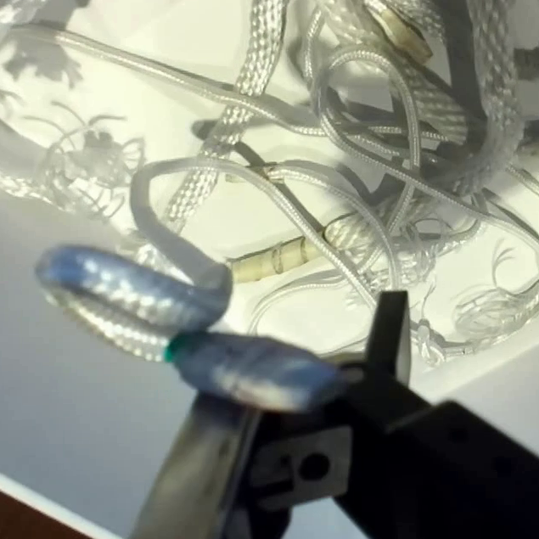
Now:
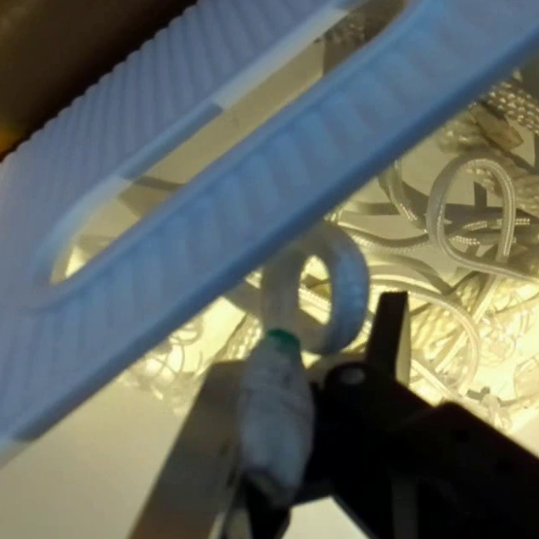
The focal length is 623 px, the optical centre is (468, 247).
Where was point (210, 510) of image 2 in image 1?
on the gripper
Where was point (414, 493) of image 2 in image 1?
on the gripper
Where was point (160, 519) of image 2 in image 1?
on the gripper
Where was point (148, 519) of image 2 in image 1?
on the gripper
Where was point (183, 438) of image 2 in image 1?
on the gripper
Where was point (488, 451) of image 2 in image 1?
on the gripper
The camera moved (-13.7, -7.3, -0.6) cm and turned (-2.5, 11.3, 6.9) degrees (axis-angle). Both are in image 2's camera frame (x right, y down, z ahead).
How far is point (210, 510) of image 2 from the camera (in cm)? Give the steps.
In image 1: it moves with the camera, so can't triangulate
Depth ≈ 8.2 cm
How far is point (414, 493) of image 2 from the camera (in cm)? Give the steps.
In image 1: it moves with the camera, so can't triangulate
Depth ≈ 9.5 cm
